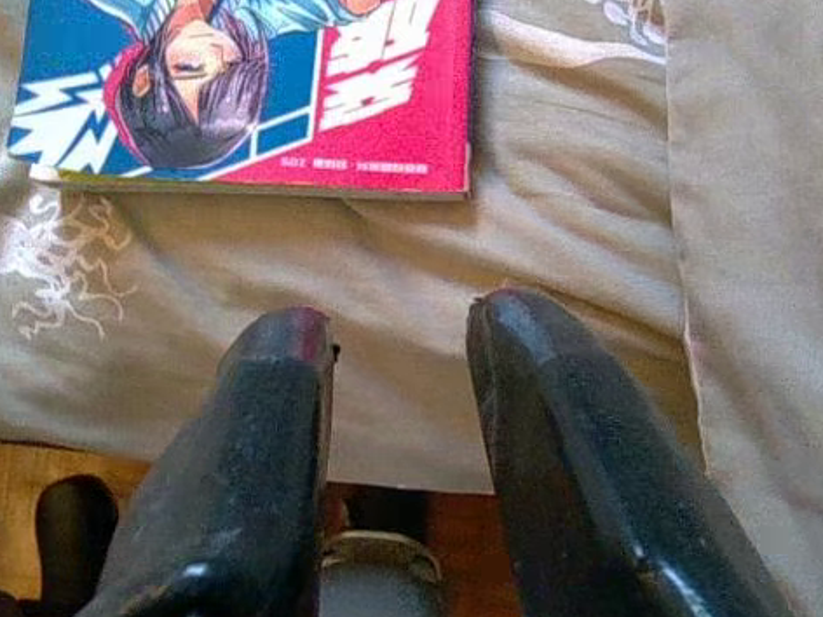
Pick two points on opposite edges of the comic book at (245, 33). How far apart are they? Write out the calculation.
Real span ≈ 15.4 cm
Edges: (25, 26), (470, 42)
Span in the image = sqrt((470 - 25)^2 + (42 - 26)^2) = 445 px
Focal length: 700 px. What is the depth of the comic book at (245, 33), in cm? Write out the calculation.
Depth = focal length * real span / span in the image = 700 * 15.4 / 445 = 24.2 cm
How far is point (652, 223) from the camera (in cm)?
21.5
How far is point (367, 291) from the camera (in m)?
0.232
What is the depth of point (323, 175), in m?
0.225
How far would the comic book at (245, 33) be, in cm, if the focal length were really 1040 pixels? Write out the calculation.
Depth = focal length * real span / span in the image = 1040 * 15.4 / 445 = 36.0 cm
